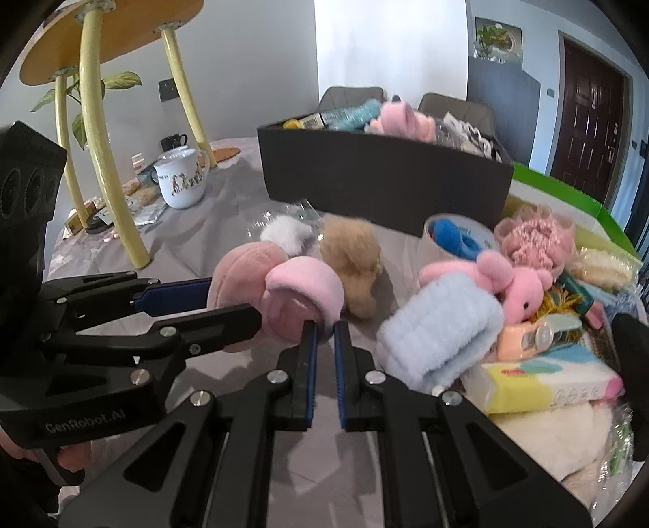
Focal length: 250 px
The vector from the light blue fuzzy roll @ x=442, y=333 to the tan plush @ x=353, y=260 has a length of 7.1cm.
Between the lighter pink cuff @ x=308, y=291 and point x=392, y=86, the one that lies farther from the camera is point x=392, y=86.
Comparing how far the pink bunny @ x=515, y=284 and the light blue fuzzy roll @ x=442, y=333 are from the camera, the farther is the pink bunny.
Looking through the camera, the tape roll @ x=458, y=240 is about 20.6cm away.
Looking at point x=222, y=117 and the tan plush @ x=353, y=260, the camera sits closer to the tan plush @ x=353, y=260.
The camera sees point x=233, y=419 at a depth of 6.0cm.
